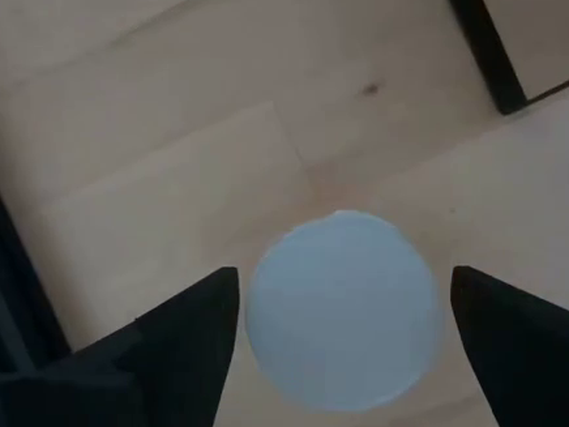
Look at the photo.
Input: At what distance from the camera does the white cap at 341,307 appear (mm)? Number only.
Output: 89
Input: At what distance from the camera does the surface at 413,204 appear (mm)? Number only.
Output: 153
Input: At what distance from the camera does the surface at 255,221 appear (mm)? Number only.
Output: 159
Input: At what distance from the camera does the surface at 191,95 appear (mm)? Number only.
Output: 159
